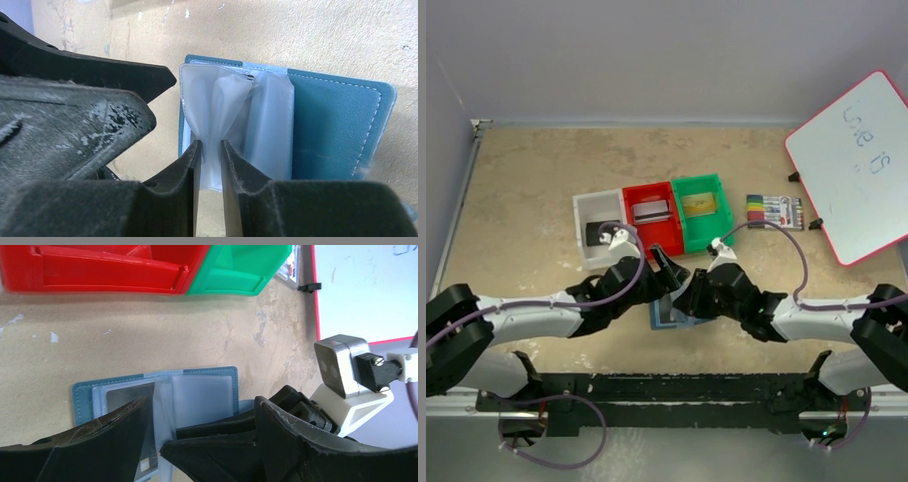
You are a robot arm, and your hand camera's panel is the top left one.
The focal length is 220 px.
(1) Is the target, the card holder @ (335, 128), left or right of where the fingers are?
Solution: Right, that's it.
